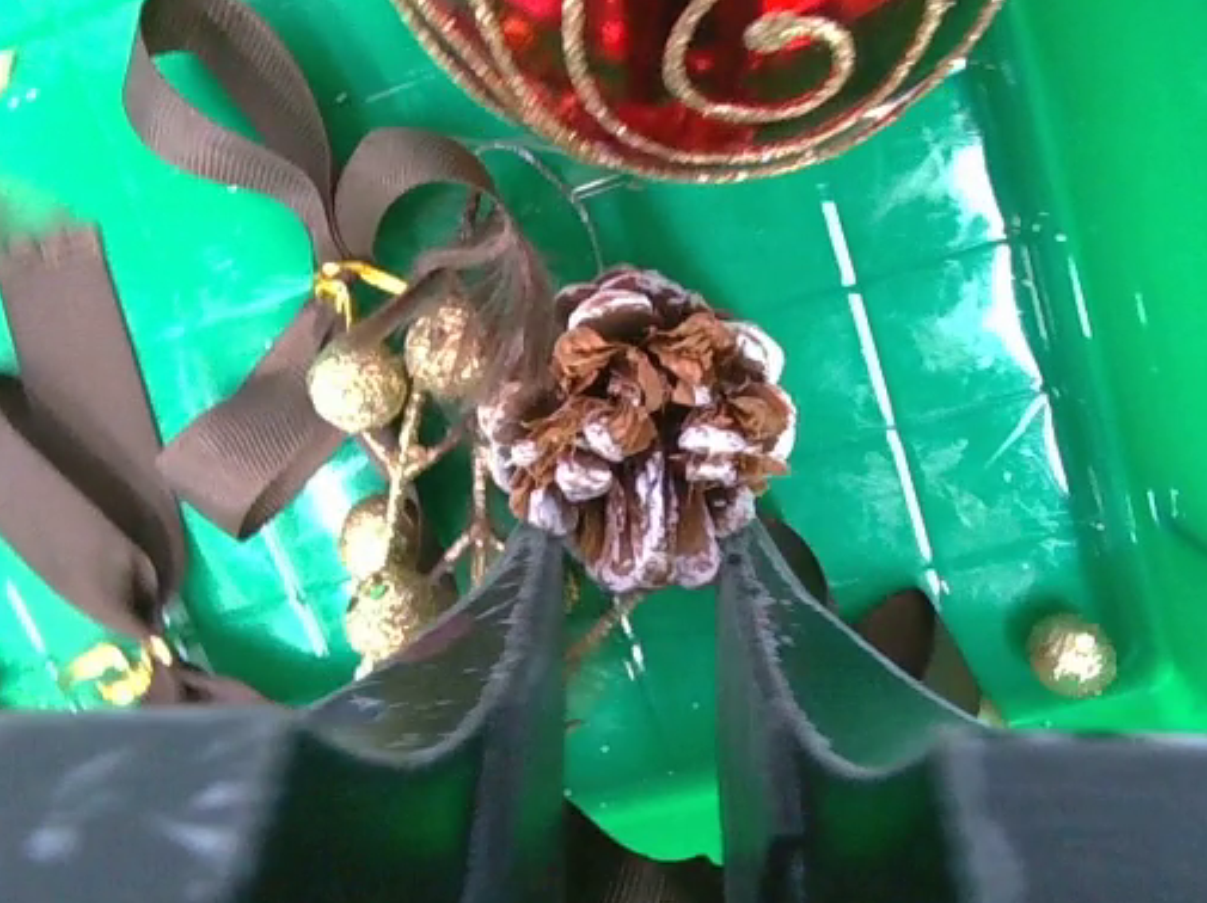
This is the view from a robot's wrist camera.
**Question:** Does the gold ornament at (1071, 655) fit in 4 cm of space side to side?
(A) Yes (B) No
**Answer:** A

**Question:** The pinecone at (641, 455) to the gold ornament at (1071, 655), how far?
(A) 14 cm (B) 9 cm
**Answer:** B

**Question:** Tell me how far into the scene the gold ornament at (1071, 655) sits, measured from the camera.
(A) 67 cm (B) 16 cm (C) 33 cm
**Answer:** B

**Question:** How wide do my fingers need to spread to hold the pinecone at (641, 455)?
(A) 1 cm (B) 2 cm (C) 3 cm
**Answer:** C

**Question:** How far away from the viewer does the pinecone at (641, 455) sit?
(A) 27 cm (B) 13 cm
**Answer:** B

